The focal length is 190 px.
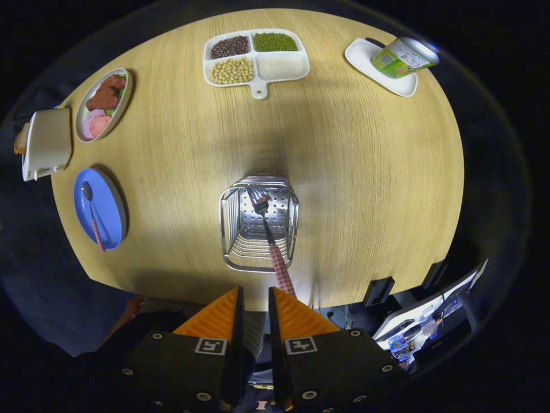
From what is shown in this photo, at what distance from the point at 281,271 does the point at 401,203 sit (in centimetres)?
23.4

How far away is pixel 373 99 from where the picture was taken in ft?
0.673

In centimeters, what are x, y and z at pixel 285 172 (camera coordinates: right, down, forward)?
(1.4, -5.1, 24.8)

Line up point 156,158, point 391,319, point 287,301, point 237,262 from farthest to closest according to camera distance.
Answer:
1. point 391,319
2. point 237,262
3. point 156,158
4. point 287,301

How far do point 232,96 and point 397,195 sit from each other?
0.966 feet

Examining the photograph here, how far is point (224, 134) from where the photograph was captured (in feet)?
0.760

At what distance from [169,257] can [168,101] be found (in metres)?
0.317

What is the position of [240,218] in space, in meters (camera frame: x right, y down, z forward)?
(-0.047, 0.019, 0.253)

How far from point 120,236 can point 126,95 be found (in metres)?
0.298

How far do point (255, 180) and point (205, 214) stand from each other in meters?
0.112

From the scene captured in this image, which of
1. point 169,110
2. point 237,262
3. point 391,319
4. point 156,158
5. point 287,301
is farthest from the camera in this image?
point 391,319

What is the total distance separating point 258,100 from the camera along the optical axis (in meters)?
0.215

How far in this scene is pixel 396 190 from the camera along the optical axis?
0.250 m

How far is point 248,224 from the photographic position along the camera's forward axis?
0.844 feet

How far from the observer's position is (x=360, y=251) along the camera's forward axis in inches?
11.25

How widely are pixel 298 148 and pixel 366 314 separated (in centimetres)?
80.5

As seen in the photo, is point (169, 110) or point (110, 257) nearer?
point (169, 110)

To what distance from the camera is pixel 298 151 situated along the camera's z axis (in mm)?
238

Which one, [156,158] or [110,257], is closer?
[156,158]

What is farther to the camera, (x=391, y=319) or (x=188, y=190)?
(x=391, y=319)

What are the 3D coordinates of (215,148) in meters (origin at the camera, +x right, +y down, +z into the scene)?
(-0.080, -0.093, 0.238)

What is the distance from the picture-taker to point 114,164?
0.812 feet

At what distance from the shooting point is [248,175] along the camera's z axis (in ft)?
0.821
